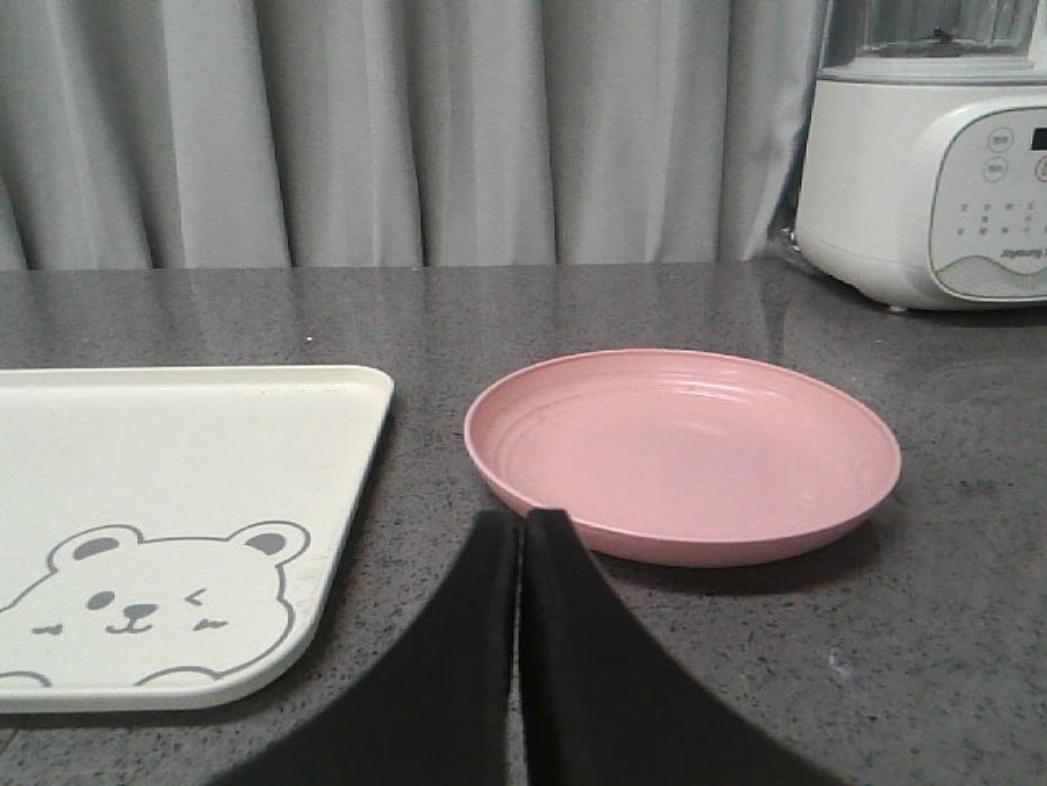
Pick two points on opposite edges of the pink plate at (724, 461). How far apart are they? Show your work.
True span ≈ 18.5 cm
Opposite edges: (465, 436), (895, 479)
Span in pixels = sqrt((895 - 465)^2 + (479 - 436)^2) = 432 px
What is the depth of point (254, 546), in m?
0.34
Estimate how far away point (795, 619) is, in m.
0.30
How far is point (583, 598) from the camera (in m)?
0.09
